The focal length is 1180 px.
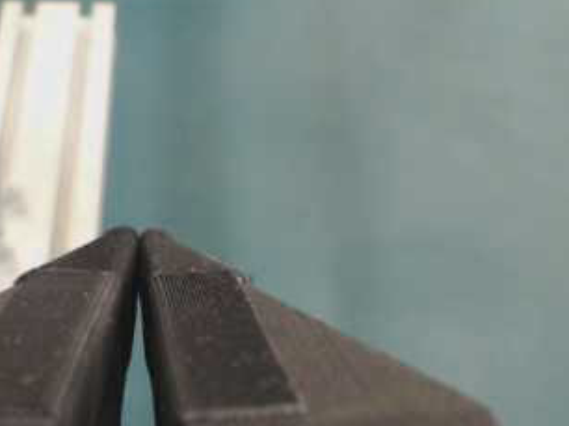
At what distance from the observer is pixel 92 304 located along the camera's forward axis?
0.126 metres

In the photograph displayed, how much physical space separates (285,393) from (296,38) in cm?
51.0

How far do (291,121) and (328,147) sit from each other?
2.3cm

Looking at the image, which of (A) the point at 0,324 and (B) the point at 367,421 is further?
(A) the point at 0,324

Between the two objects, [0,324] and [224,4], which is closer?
[0,324]

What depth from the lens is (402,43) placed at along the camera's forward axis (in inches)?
23.85

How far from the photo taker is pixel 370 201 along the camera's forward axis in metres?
0.511

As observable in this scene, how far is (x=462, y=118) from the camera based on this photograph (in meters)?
0.564

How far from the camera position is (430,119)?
0.560m

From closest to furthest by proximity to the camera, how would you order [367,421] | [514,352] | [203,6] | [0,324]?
[367,421], [0,324], [514,352], [203,6]

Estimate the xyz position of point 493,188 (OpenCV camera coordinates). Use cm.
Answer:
(9.1, -1.1, 52.7)

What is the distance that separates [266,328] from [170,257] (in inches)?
1.21

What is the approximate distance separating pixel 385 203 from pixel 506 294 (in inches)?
2.60

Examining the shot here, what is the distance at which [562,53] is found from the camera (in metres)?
0.616

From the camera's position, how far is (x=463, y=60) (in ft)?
1.969

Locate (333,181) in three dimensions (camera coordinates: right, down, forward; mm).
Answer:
(21, -14, 518)

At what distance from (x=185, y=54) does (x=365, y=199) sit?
12.9 centimetres

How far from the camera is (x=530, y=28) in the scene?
0.630m

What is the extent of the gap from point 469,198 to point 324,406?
43.0cm

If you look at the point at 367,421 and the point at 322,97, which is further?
the point at 322,97

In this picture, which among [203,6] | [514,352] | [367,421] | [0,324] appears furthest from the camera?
[203,6]

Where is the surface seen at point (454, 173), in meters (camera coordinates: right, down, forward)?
(0.075, -0.017, 0.532)

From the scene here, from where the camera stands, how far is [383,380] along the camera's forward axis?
10.5 cm
